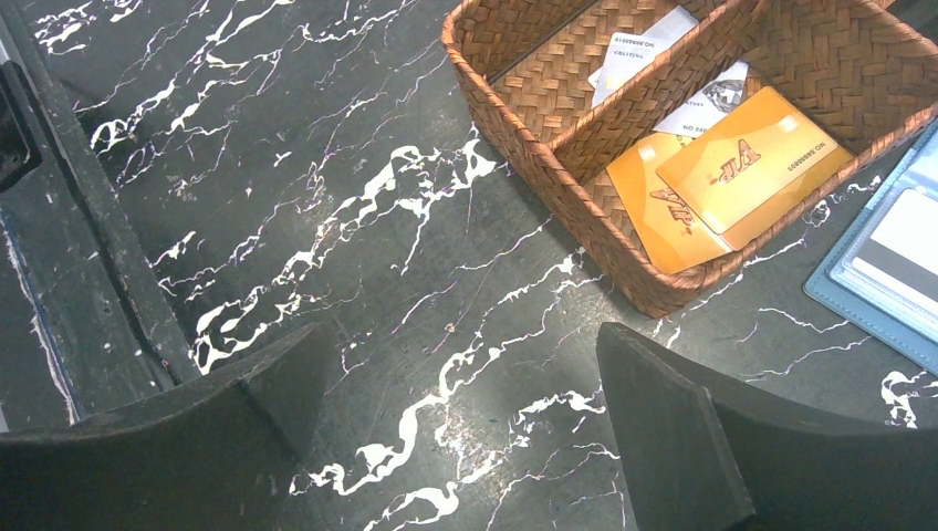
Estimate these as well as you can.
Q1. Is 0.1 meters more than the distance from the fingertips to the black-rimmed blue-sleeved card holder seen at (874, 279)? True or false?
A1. False

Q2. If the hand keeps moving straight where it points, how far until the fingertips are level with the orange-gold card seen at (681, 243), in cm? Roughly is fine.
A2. Roughly 11 centimeters.

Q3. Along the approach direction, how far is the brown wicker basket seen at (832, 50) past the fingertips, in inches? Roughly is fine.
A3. 6 inches in the pointing direction.

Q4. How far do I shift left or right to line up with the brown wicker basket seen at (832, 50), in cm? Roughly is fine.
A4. 19 centimeters right, roughly.

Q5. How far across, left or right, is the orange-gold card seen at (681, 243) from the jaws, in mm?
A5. 126 millimeters right, roughly.

